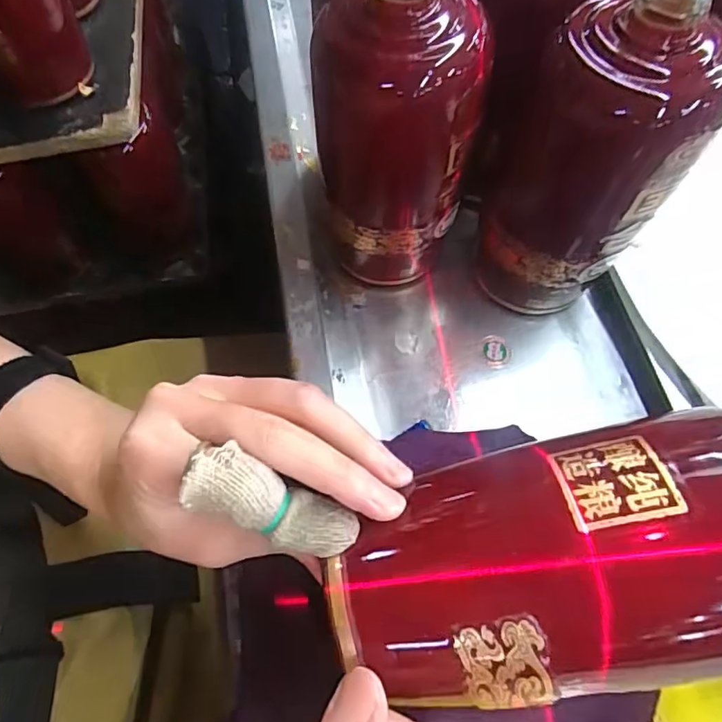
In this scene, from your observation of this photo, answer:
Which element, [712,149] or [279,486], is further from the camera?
[712,149]

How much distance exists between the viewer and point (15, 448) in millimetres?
267

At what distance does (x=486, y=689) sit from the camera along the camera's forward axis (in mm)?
186

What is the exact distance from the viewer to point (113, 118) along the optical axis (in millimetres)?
373

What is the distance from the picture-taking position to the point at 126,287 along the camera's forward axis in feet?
1.854

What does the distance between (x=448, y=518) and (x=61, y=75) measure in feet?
1.335

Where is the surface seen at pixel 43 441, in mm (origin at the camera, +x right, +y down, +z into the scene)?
(-159, 40, 259)

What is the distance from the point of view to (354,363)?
0.339 meters

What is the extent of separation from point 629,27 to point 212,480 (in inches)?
9.34

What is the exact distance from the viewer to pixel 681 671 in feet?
0.629

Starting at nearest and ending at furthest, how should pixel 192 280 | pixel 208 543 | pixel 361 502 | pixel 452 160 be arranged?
pixel 361 502, pixel 208 543, pixel 452 160, pixel 192 280

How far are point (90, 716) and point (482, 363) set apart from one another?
30.2 cm

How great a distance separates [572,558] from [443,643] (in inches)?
2.26

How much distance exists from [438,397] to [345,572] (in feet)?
0.513

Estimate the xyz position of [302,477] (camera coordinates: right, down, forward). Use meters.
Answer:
(-0.022, 0.042, 0.199)

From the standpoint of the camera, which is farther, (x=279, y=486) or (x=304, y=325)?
(x=304, y=325)

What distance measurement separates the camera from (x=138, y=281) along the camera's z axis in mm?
562

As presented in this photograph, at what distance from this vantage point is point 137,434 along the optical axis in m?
0.198

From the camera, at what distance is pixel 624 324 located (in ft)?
1.193

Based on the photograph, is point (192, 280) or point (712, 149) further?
point (192, 280)

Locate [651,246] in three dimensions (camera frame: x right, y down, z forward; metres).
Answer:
(0.198, -0.080, 0.383)

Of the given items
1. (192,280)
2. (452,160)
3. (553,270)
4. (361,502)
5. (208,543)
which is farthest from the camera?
(192,280)

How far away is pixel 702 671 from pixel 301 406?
157 millimetres
